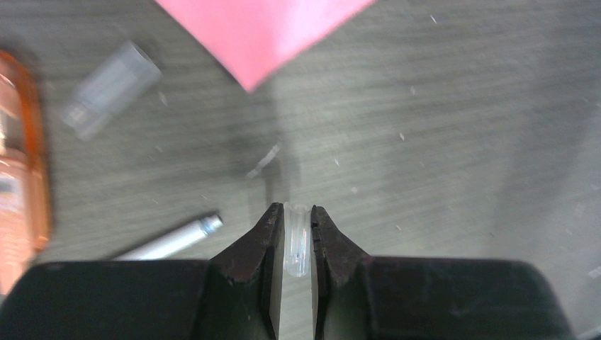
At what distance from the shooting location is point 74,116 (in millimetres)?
123

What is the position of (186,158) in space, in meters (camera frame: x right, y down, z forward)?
(-0.054, -0.006, 0.146)

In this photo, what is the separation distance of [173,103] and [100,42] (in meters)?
0.034

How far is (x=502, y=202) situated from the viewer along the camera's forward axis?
0.240 metres

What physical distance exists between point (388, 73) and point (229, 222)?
11.6 cm

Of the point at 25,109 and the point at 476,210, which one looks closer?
the point at 25,109

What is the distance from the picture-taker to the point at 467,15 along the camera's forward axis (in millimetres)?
157

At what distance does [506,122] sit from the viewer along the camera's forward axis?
201mm

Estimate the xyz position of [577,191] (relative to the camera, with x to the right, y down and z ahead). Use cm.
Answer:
(24.5, 1.7, 26.8)

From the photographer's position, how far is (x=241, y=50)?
0.121m

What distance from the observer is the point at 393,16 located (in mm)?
145

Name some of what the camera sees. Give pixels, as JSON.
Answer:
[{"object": "small clear pen cap", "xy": [298, 244]}]

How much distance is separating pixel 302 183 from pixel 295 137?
2.8 centimetres

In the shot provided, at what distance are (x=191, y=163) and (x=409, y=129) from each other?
0.401 feet

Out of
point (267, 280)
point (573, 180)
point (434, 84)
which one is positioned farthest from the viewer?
point (573, 180)

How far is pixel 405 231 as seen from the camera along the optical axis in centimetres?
21.9

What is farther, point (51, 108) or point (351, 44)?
point (351, 44)

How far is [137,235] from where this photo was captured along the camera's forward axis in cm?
15.6
